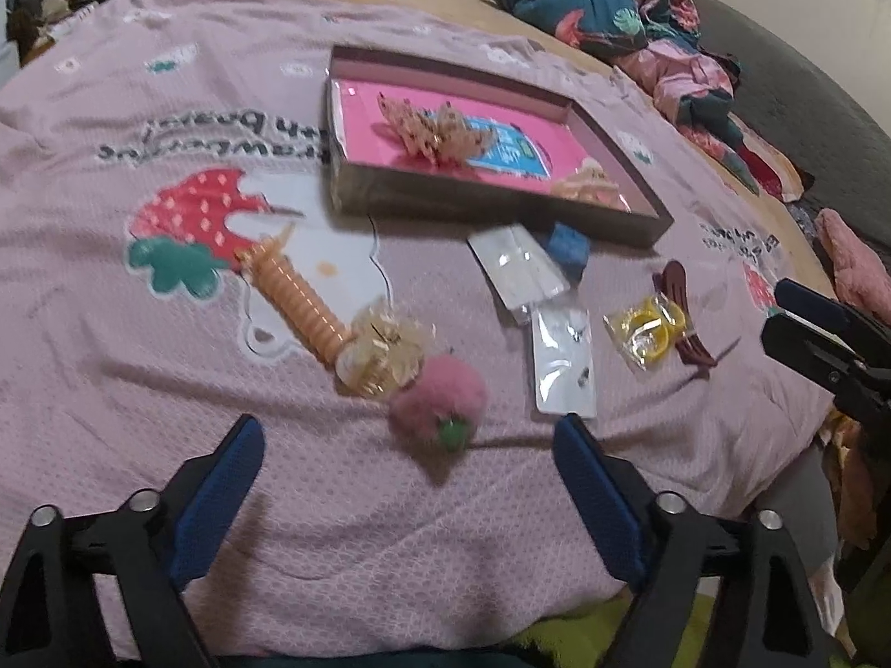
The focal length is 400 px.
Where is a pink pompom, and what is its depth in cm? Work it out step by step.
Position in the image: (444, 404)
Opposite edges: (418, 439), (465, 362)
Apparent span = sqrt((465 - 418)**2 + (439 - 362)**2) = 90 px
Physical span ~ 3.6 cm
Distance = focal length * physical span / apparent span = 400 * 3.6 / 90 = 16.0 cm
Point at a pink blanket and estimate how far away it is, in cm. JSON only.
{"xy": [95, 351], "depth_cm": 14.3}
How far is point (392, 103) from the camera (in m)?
0.290
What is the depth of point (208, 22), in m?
0.384
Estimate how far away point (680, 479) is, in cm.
18.8
